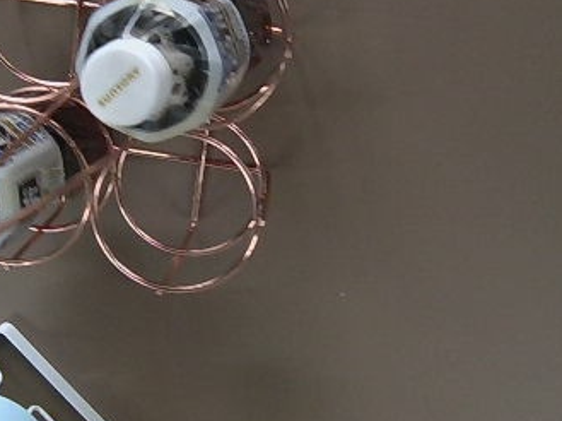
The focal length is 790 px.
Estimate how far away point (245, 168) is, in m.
0.495
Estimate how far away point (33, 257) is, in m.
0.537
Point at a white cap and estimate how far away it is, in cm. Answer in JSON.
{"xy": [125, 77], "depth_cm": 31.0}
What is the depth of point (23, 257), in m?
0.536
